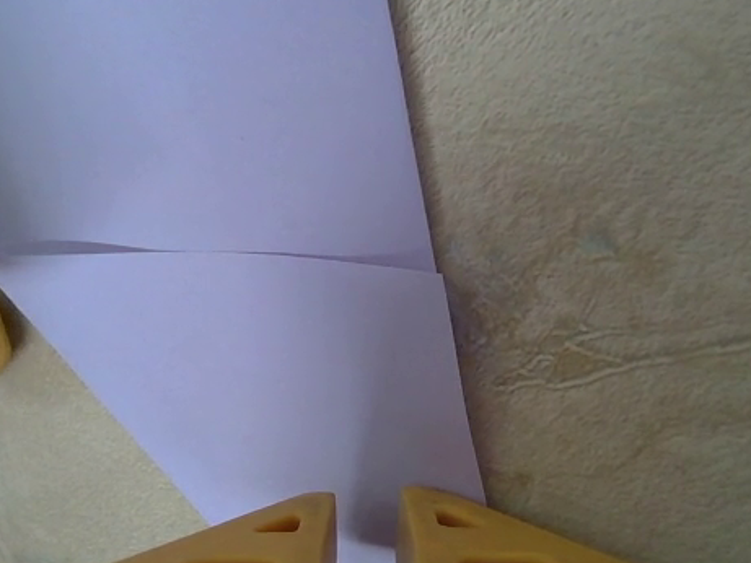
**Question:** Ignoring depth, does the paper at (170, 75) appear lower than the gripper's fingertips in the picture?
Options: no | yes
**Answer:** no

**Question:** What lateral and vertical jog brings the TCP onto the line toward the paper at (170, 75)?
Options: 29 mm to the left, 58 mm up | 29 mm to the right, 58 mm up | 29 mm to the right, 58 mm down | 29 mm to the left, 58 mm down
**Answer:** 29 mm to the left, 58 mm up

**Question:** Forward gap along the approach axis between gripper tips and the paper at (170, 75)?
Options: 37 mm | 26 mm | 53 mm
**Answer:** 26 mm

